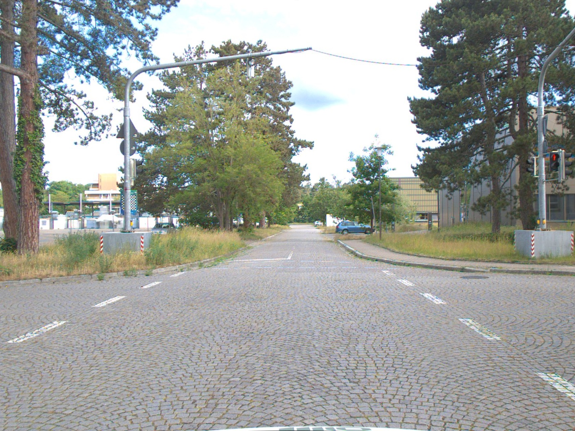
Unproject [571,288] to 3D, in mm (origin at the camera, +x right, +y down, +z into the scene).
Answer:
(5958, 1471, 12111)

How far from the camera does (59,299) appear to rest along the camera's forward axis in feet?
39.0

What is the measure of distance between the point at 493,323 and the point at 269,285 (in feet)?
20.2

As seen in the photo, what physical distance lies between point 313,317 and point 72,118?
20.9 meters

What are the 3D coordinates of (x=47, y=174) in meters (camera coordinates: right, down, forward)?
(-8.16, -1.34, 19.83)

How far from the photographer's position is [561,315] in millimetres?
9120

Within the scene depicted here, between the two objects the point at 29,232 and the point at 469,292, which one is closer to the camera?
the point at 469,292

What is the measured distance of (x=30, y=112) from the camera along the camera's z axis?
1901 cm

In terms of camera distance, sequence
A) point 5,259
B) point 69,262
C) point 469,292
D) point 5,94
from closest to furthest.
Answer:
point 469,292, point 69,262, point 5,259, point 5,94

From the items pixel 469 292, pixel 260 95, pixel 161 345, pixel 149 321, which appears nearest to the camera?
pixel 161 345

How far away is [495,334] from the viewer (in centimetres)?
753

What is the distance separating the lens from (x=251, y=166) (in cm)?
4674

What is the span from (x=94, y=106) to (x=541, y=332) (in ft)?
71.9

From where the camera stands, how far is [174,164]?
52.6m

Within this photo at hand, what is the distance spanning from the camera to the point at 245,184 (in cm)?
4890

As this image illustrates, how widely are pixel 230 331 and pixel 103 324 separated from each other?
7.20 feet

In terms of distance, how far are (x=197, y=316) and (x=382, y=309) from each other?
305 cm

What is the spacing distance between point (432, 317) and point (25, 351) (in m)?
5.71

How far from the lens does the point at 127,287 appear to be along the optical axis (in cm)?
1375

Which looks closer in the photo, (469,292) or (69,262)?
(469,292)

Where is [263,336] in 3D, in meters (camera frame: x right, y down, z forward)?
(-0.32, 1.49, 7.56)

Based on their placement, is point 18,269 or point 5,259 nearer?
point 18,269

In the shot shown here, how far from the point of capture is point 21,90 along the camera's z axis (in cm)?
1901
